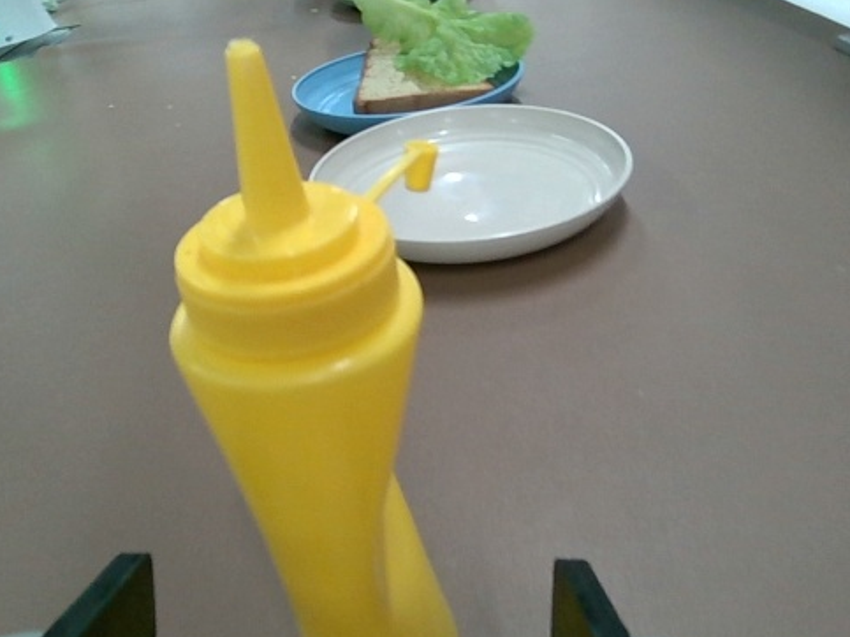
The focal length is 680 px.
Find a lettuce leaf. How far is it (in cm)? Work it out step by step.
Pixel: (456, 44)
Endpoints: (371, 32), (529, 40)
Apparent size = sqrt((529 - 371)^2 + (40 - 32)^2) = 158 px
Physical size ≈ 14.2 cm
Depth = focal length * physical size / apparent size = 680 * 14.2 / 158 = 61.1 cm
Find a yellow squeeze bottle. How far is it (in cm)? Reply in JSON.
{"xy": [300, 314], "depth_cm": 10.4}
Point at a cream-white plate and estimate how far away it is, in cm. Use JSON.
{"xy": [527, 173], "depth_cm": 44.6}
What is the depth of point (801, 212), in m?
0.383
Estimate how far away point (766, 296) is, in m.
0.325
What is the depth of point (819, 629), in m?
0.198
